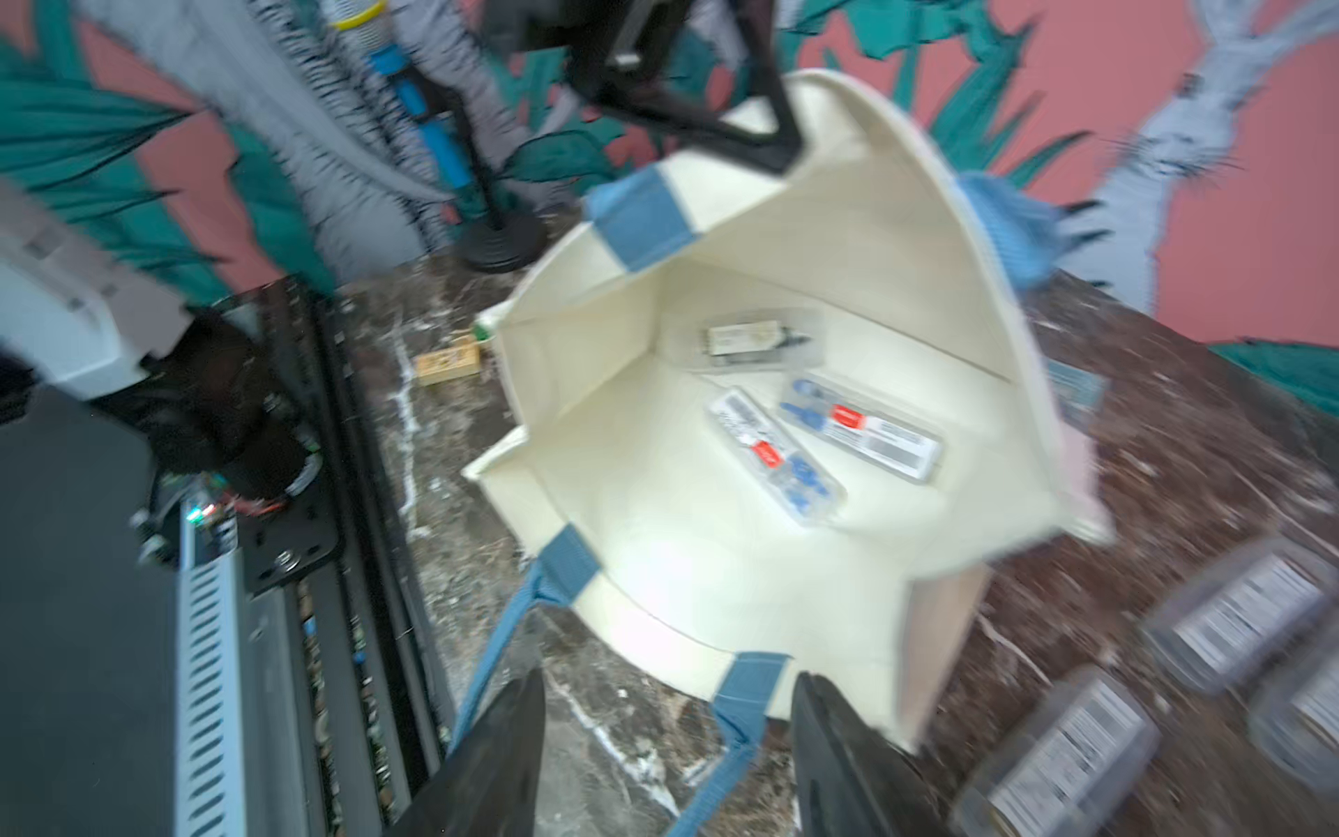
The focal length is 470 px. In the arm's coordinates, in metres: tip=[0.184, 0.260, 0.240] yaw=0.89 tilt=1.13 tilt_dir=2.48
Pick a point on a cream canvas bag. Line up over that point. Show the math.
Cream canvas bag: pixel (689, 566)
Going straight down, the gripper lands at: (677, 781)
Error right in the picture ≈ 0.010 m
Error up in the picture ≈ 0.116 m
Picture right, in the arm's axes = (cos(yaw), sin(yaw)) = (cos(0.89), sin(0.89)) = (0.629, 0.777)
Picture up, in the arm's axes = (-sin(yaw), cos(yaw)) = (-0.777, 0.629)
Move = error right × picture right + error up × picture up = 0.010 × (0.629, 0.777) + 0.116 × (-0.777, 0.629) = (-0.084, 0.081) m
Goal = tip + move = (0.184, 0.260) + (-0.084, 0.081) = (0.100, 0.341) m
Length of the move = √((-0.084)² + 0.081²) = 0.117 m
Lined up before moving (within 0.02 m)? 0.117 ≥ 0.02, so no
